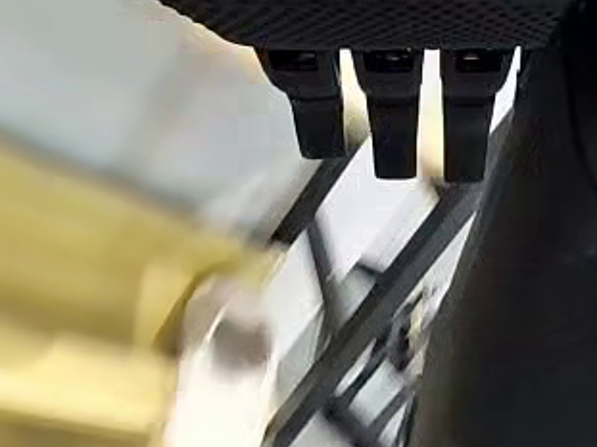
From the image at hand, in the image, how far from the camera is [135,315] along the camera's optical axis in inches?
29.54

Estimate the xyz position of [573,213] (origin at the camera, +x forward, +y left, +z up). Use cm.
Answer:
(5.7, -2.9, 0.1)

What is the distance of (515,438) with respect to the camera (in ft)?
0.251

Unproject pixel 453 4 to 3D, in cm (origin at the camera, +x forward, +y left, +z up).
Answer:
(6.6, -1.8, 2.6)

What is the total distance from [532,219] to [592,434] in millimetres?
31

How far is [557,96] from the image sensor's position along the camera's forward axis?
2.22 inches

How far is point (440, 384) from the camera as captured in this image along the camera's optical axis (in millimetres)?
85

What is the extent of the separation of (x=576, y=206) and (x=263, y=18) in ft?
0.156

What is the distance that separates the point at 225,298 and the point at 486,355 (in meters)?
0.692

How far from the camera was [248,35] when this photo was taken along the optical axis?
0.280 feet

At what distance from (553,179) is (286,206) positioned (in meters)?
0.768

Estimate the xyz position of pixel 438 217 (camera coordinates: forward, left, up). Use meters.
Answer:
(0.528, -0.128, 0.004)

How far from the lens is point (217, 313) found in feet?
2.356

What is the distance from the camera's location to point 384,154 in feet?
0.542

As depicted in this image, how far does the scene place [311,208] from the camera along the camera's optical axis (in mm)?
795

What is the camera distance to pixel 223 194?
0.804 metres

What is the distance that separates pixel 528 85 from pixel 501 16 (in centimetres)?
1.1

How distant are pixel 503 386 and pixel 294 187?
736 millimetres
